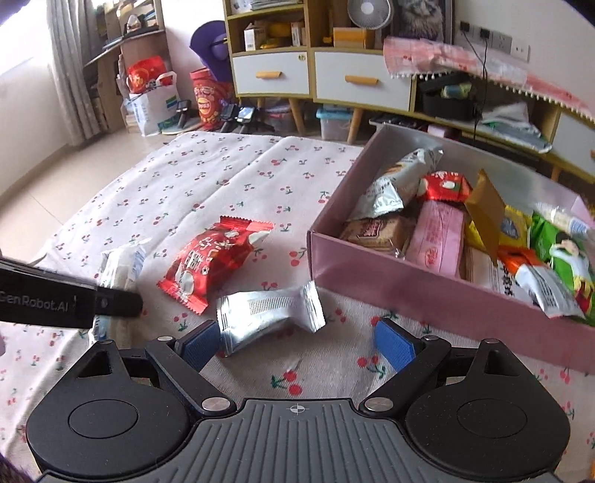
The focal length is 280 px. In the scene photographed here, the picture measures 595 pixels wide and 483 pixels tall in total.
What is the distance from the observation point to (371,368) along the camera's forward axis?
0.137 m

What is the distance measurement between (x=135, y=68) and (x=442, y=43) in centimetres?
159.1

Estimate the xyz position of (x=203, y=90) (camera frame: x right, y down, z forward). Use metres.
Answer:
(-0.480, -0.842, 1.163)

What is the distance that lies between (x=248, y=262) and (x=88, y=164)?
1.861 metres

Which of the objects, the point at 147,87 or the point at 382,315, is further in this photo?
the point at 147,87

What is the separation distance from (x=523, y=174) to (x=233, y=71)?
1.193 m

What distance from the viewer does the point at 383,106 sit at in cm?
85.8

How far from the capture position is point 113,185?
31.2 centimetres

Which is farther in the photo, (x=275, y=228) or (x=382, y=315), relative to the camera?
(x=275, y=228)

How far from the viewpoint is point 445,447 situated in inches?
1.52

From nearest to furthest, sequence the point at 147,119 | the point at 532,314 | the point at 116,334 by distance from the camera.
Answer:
the point at 532,314, the point at 116,334, the point at 147,119

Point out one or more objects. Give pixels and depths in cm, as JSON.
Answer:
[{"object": "silver packet", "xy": [265, 315], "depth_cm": 14.3}, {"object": "pink box", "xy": [408, 294], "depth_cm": 14.2}, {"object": "red snack packet", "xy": [212, 259], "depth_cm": 16.8}]

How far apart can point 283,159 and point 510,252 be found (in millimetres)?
250

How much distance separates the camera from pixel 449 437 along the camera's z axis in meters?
0.041

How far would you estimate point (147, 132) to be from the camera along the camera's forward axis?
4.739ft

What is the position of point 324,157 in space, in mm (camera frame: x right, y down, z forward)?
(30, -113, 303)

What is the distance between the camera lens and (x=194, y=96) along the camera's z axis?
52.59 inches

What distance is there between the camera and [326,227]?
161 mm
